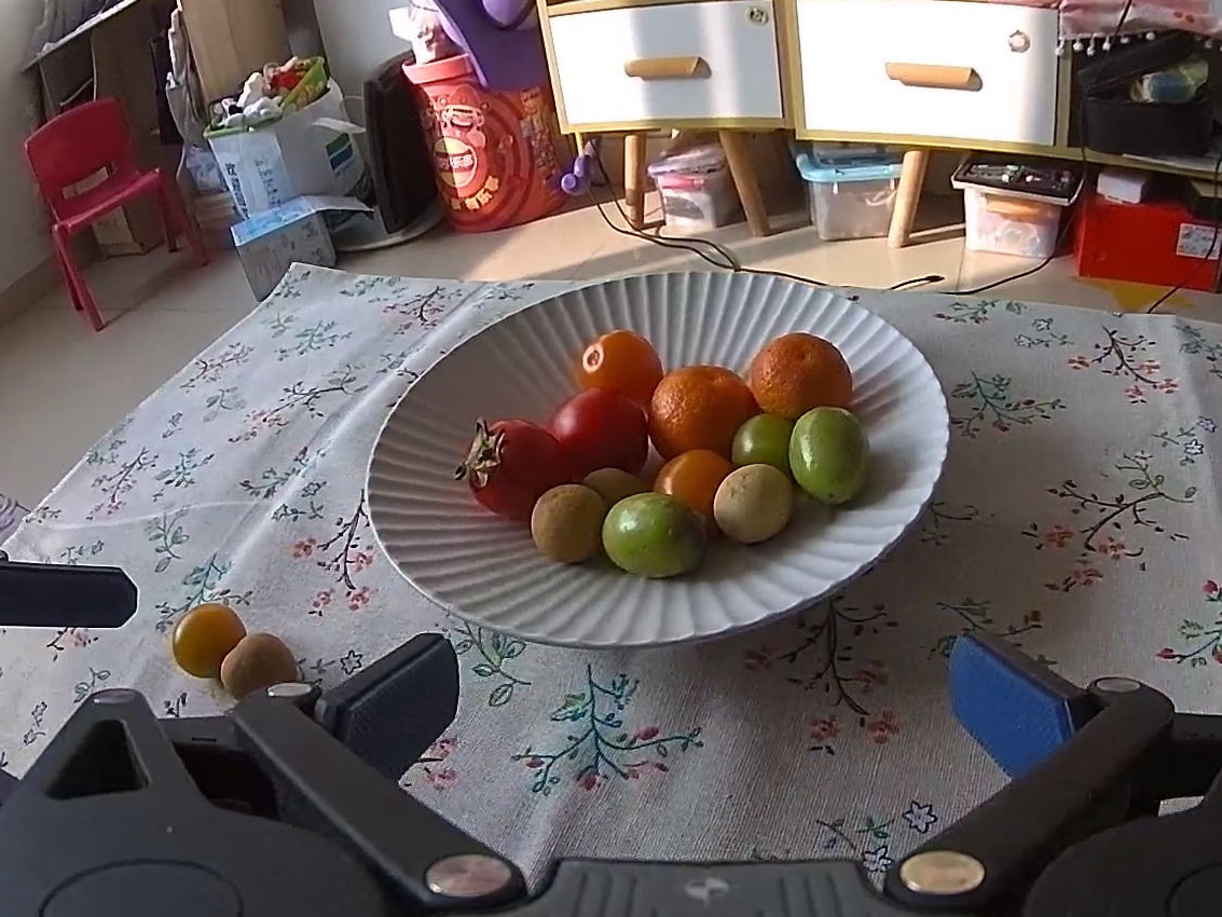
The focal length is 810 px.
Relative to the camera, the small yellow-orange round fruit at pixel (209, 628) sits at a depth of 251 mm.
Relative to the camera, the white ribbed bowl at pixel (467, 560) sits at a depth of 246 mm.
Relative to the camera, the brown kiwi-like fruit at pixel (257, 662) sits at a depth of 236 mm.
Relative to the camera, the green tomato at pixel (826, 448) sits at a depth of 247 mm.
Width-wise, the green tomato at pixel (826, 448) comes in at 25 mm.
